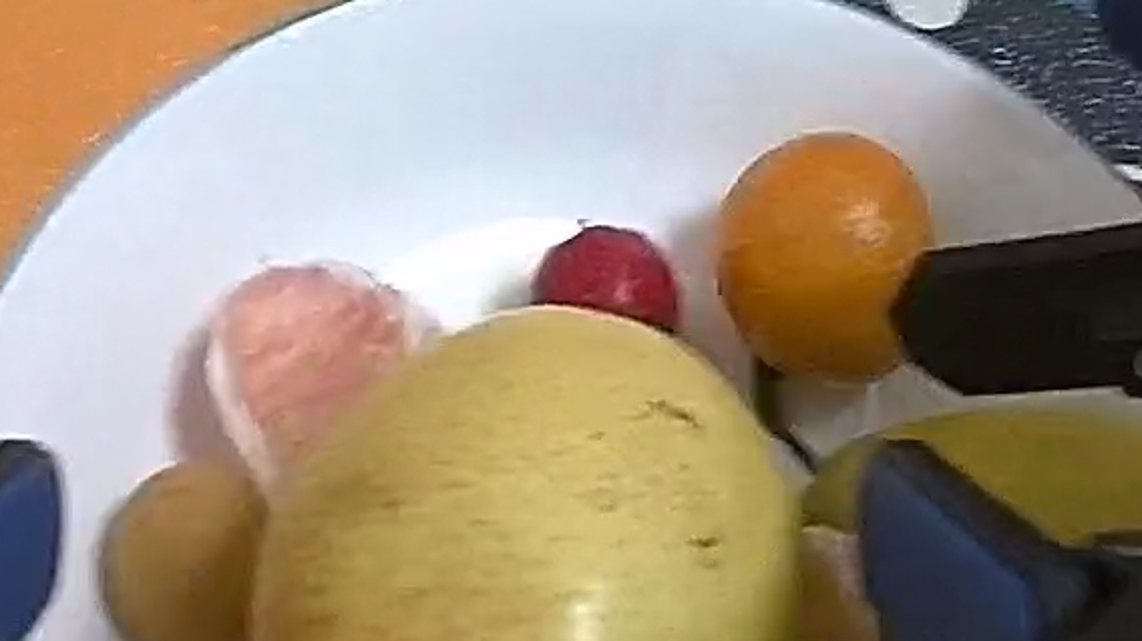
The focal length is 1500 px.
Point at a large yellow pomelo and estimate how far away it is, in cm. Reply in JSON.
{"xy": [533, 579], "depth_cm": 12.1}
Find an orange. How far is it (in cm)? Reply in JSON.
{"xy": [825, 254], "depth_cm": 21.3}
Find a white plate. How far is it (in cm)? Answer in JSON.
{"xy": [483, 77], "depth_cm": 24.5}
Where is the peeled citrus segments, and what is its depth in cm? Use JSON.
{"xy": [312, 358], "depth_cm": 20.6}
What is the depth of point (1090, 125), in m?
0.30
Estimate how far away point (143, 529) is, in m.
0.20
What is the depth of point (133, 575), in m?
0.20
